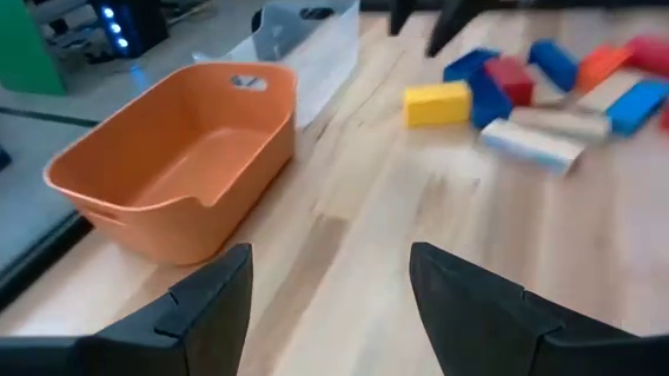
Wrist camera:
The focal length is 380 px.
- In a straight line, how far is the orange bowl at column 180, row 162 from the fingertips (cm)?
- Approx. 33 centimeters.
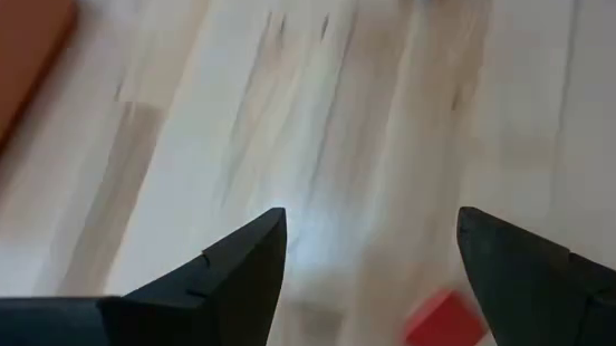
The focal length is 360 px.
- In a straight line, how far is the red block at column 444, row 325 from the fingertips (cm)?
- Approx. 9 centimeters.
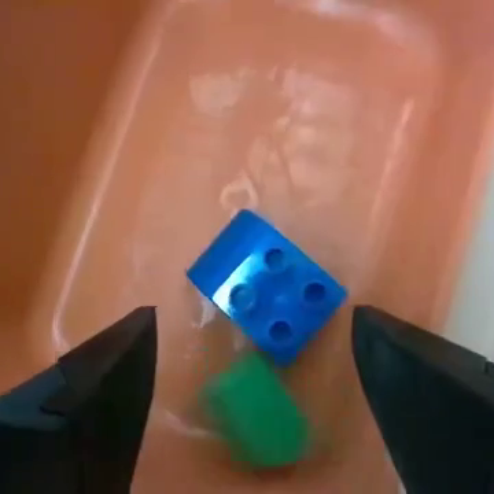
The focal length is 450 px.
- In a straight line, how far is the blue block at column 266, row 286 from the fingertips (cm)?
- Approx. 3 centimeters.
